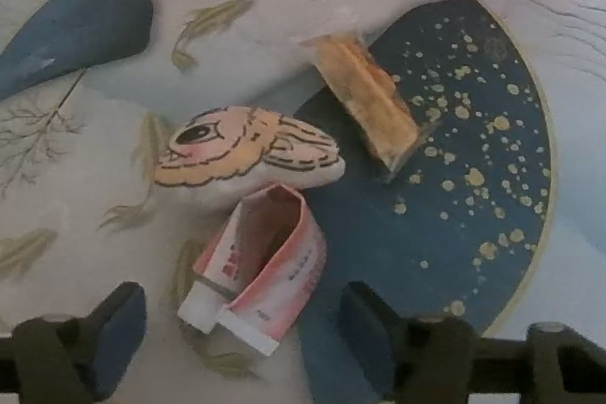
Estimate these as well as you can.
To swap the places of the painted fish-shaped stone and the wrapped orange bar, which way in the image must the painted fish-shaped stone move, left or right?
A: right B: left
A
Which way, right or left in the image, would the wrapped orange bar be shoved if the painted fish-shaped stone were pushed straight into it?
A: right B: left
A
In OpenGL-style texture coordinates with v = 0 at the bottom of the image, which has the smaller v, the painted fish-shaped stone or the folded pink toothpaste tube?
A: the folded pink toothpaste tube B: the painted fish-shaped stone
A
